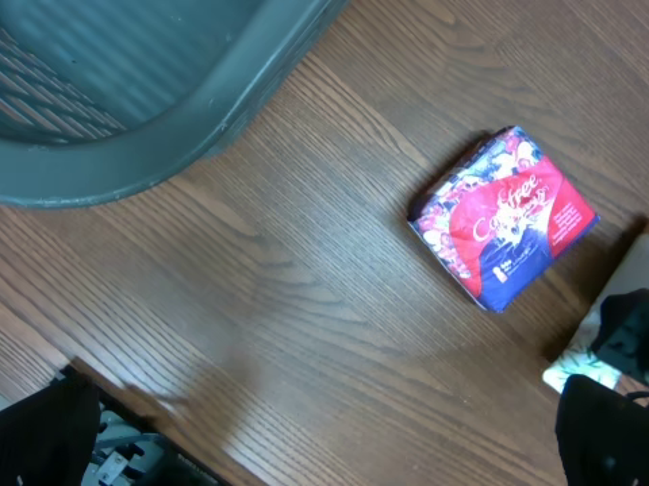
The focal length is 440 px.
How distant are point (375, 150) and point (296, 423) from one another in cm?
27.5

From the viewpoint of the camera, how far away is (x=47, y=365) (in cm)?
39.4

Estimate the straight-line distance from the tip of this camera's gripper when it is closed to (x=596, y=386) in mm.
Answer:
56

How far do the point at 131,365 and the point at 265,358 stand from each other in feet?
0.404

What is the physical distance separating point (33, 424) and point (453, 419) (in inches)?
17.34

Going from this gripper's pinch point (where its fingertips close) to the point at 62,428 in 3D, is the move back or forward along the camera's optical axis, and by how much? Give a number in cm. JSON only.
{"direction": "back", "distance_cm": 1.7}

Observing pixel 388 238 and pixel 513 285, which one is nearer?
pixel 513 285

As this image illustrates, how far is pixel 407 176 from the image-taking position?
427mm

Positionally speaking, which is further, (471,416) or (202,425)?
(471,416)

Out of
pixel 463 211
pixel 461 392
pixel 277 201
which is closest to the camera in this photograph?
pixel 463 211

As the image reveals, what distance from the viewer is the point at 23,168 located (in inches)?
6.86

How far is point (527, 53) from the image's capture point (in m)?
0.438

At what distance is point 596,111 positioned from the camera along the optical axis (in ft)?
1.475

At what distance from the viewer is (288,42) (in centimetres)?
18.6

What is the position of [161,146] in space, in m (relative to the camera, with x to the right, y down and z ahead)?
(-0.067, -0.040, 0.180)

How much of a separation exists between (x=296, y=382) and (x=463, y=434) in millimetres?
180

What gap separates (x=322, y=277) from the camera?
0.422m

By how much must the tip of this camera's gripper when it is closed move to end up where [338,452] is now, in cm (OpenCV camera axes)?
(1.5, 17.3, 33.6)

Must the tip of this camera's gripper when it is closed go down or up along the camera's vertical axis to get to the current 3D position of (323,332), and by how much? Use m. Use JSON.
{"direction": "down", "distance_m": 0.053}

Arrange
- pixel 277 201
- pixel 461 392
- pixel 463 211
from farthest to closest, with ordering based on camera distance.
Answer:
pixel 461 392, pixel 277 201, pixel 463 211

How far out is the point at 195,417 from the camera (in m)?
0.412

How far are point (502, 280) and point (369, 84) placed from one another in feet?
0.715

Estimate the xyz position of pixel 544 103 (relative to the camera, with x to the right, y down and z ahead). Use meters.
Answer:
(0.222, -0.141, 0.442)

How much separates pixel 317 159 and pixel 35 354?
1.024 ft

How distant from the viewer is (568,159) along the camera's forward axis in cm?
44.8

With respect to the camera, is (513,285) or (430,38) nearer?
(513,285)

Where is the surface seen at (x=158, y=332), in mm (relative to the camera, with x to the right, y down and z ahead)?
(-154, 83, 405)
